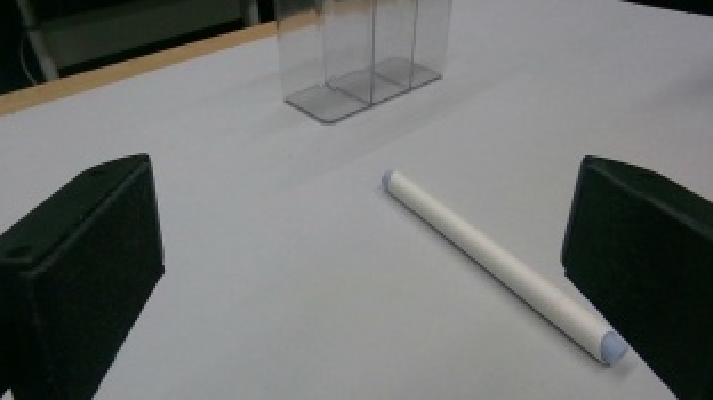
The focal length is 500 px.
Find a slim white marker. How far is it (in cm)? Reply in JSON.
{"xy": [570, 316], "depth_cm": 20.1}
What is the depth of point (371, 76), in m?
0.36
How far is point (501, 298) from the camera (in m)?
0.22
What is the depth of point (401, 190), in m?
0.28
